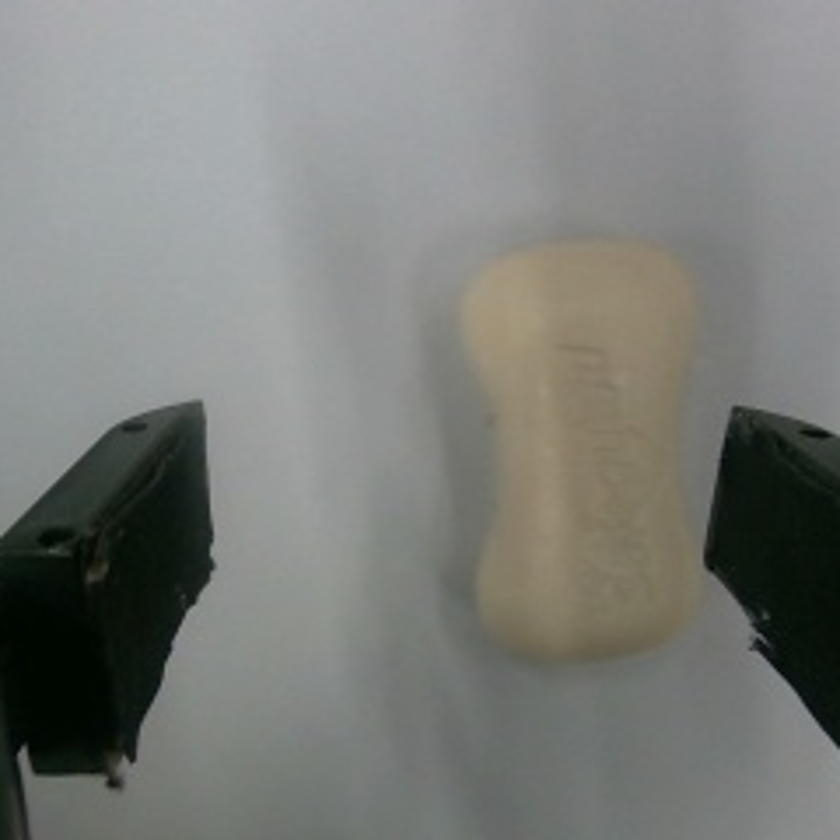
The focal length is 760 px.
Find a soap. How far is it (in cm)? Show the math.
Location: (589, 453)
Edge pixels: (579, 243), (579, 659)
Apparent size = 659 - 243 = 416 px
True size ≈ 8.9 cm
Distance = focal length · true size / apparent size = 760 · 8.9 / 416 = 16.3 cm
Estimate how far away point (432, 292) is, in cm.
17.7
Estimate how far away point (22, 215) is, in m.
0.17
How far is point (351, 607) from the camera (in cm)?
19.0
